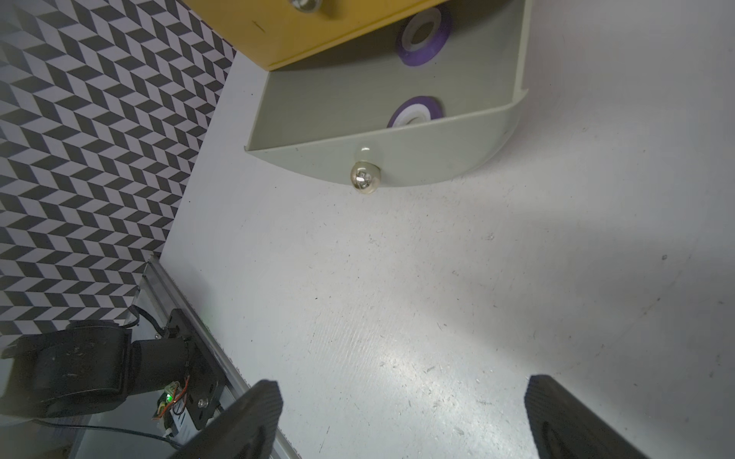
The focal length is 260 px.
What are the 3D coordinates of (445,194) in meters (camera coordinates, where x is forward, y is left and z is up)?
(0.210, -0.054, 0.033)

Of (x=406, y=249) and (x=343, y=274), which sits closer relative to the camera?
(x=406, y=249)

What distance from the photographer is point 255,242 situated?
0.34 metres

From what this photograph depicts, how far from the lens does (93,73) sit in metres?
0.44

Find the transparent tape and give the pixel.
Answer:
[423, 33]

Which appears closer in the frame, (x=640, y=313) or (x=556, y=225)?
(x=640, y=313)

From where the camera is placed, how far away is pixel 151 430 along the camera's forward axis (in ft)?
1.22

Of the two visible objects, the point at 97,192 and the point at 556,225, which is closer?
the point at 556,225

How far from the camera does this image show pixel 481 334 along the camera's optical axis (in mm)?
178

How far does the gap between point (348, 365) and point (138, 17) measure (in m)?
0.66

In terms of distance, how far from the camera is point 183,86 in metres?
0.52

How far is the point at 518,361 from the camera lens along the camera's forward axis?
0.539 feet

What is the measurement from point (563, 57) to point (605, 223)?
11.7 centimetres

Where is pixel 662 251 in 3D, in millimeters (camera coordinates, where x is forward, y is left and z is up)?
(140, -155, -7)

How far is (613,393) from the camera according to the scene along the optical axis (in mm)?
139

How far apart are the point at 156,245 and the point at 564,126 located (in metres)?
0.74

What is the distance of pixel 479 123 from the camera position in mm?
117

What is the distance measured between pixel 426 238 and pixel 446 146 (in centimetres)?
8.6

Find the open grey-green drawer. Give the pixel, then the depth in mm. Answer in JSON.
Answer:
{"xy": [437, 159], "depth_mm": 158}
